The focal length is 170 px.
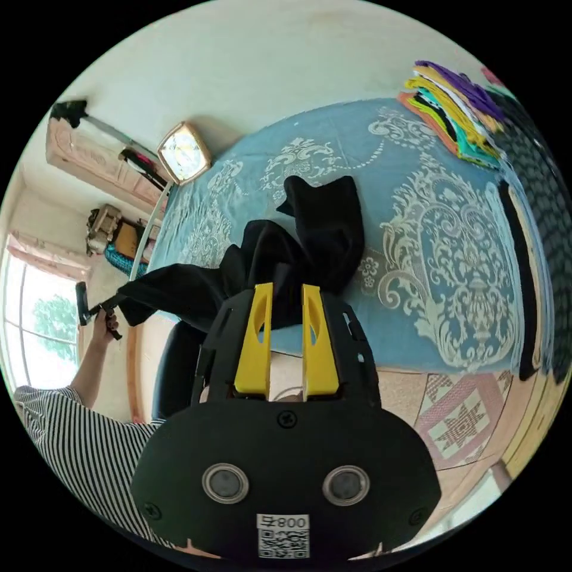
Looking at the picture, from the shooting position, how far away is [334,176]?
0.435m

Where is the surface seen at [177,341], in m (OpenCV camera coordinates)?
(-0.437, 0.194, 0.563)

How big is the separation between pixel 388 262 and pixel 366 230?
0.094m

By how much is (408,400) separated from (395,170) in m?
1.084

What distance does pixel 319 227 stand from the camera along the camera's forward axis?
37.8 centimetres

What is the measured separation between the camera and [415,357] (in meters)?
0.253

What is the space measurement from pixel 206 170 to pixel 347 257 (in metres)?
1.159

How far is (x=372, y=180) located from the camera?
0.375m

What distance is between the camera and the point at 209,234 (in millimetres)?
661

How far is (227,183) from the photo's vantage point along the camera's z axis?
0.707 meters

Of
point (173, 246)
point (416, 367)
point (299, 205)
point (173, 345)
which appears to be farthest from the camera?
point (173, 246)

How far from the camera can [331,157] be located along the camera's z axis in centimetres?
45.9

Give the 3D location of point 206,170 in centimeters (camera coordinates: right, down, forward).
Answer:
(-56.1, -83.3, 88.9)

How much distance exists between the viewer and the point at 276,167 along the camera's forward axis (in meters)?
0.570

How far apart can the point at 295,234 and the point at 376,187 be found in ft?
0.872

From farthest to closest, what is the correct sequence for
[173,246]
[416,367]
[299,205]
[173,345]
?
[173,246] → [173,345] → [299,205] → [416,367]

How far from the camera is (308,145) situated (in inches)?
20.50

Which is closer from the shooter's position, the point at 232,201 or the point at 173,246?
the point at 232,201

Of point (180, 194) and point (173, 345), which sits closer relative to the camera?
point (173, 345)

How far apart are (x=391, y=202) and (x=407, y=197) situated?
5.1 cm

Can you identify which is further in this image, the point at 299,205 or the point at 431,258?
the point at 299,205

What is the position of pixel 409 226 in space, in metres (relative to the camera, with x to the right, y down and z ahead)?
(0.280, -0.152, 0.310)

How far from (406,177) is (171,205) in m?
1.502
